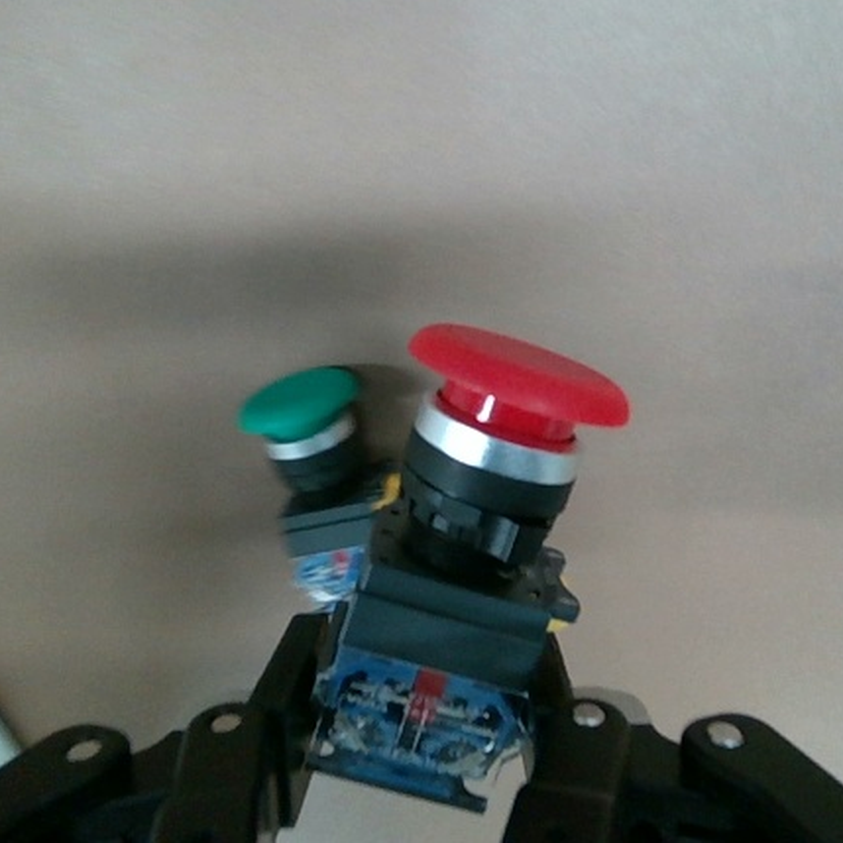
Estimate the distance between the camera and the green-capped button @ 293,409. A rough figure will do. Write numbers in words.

twenty-three centimetres

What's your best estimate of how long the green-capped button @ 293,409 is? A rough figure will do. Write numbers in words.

four centimetres

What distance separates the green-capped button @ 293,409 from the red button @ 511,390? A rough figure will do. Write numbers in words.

thirteen centimetres

